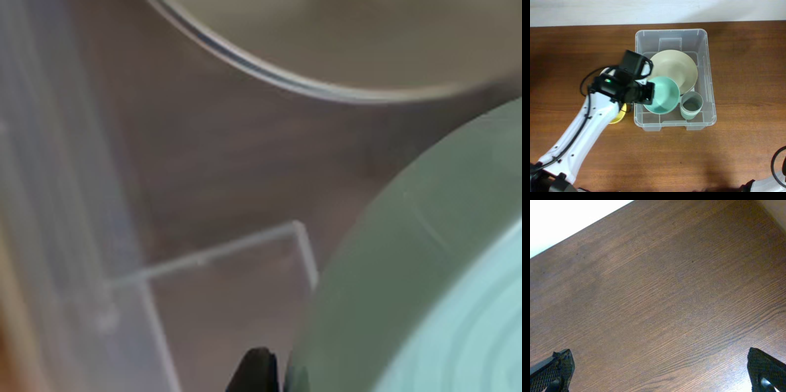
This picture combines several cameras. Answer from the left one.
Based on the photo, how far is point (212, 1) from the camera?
0.754 ft

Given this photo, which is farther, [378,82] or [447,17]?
[447,17]

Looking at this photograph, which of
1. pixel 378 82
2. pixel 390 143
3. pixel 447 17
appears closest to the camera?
pixel 378 82

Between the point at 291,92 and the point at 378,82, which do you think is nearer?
the point at 378,82

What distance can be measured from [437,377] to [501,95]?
19.4 centimetres

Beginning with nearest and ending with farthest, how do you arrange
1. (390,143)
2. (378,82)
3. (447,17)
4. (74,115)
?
1. (378,82)
2. (447,17)
3. (74,115)
4. (390,143)

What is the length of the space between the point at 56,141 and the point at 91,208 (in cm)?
3.0

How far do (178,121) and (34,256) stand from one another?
0.078 meters

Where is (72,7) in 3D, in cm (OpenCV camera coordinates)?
(-7.5, -7.6, 25.6)

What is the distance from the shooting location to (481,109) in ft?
0.942

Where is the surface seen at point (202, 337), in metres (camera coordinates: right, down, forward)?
(-0.024, 0.059, 0.275)

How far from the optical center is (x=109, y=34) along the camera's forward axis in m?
0.259

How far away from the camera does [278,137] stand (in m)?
0.273

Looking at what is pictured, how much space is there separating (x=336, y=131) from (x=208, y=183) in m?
0.060

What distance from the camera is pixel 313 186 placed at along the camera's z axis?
0.277m

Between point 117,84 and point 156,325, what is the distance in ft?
0.329

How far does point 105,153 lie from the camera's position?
0.864 ft

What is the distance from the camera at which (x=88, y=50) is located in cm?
25.9

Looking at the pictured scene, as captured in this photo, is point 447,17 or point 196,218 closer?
point 447,17

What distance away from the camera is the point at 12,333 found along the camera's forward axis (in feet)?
0.864

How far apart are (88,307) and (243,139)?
0.093 meters

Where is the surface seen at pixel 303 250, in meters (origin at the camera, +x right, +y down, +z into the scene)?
(0.019, 0.023, 0.279)

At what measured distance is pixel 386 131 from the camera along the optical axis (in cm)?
28.1
